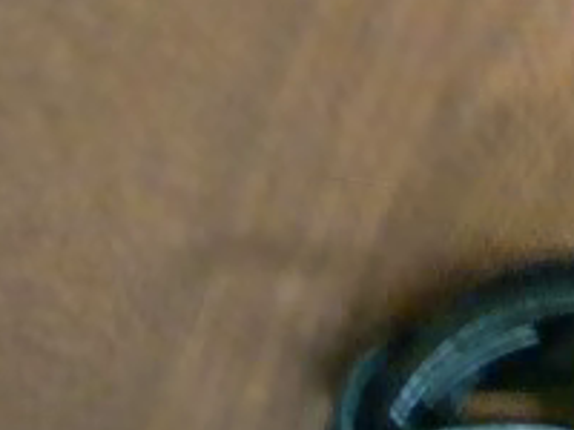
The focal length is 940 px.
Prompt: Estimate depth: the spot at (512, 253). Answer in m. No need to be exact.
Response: Approx. 0.20m.

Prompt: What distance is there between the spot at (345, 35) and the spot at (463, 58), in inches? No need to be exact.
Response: Approx. 1in.

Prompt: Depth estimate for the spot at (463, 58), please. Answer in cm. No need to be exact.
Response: Approx. 20cm.

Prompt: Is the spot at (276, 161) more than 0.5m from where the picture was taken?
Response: Nope.

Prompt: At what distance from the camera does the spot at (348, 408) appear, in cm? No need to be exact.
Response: Approx. 20cm.

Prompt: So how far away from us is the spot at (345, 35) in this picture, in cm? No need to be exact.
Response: Approx. 21cm.

